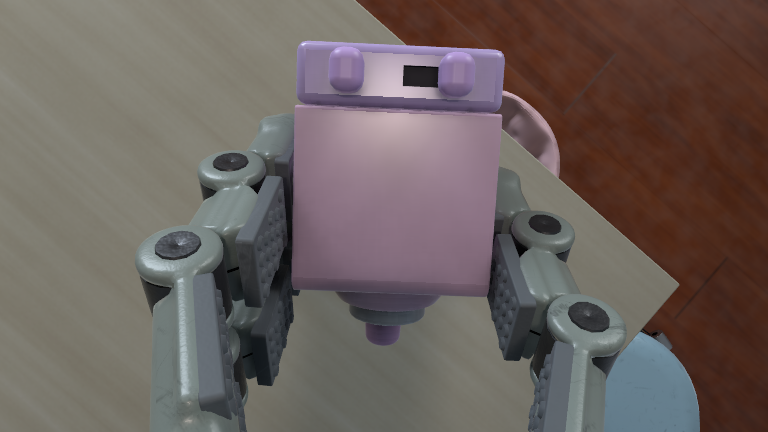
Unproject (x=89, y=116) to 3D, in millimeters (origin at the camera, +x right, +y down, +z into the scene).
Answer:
(-156, -53, 269)

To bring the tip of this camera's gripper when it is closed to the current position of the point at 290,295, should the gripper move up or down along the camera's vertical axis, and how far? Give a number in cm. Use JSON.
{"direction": "down", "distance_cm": 2.4}

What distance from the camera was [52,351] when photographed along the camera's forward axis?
0.268 metres

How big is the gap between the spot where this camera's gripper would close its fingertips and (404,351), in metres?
0.147

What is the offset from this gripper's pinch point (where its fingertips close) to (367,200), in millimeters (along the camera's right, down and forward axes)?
(-6, 0, -31)

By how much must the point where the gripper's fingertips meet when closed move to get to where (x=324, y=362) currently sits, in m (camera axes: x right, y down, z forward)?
(-0.033, 0.082, 0.124)

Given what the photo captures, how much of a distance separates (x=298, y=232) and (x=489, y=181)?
45 millimetres

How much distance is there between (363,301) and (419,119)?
0.152ft

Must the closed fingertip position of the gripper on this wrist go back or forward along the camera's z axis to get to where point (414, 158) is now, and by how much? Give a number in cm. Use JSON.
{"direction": "back", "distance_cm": 3.2}

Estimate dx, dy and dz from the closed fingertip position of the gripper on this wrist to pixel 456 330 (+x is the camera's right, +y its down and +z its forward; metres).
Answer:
(0.037, 0.065, 0.126)

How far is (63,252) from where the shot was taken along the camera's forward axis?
26.9 centimetres

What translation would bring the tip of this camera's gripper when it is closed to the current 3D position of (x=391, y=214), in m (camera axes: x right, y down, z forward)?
(0.000, 0.003, -0.030)

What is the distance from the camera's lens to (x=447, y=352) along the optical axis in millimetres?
271

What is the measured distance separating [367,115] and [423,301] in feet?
0.157

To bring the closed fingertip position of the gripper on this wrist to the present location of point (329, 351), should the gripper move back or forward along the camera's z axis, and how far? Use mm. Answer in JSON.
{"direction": "forward", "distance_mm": 125}

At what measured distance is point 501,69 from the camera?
111 mm

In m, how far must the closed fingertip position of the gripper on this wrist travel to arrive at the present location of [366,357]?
0.148

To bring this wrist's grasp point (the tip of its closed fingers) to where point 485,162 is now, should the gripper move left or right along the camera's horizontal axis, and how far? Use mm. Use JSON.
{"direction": "right", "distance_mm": 21}

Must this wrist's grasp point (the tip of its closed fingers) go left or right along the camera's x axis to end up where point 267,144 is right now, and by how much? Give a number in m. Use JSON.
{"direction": "left", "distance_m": 0.030}

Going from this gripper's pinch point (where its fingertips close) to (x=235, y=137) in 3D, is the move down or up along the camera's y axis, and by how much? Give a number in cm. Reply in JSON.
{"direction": "up", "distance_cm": 3.8}
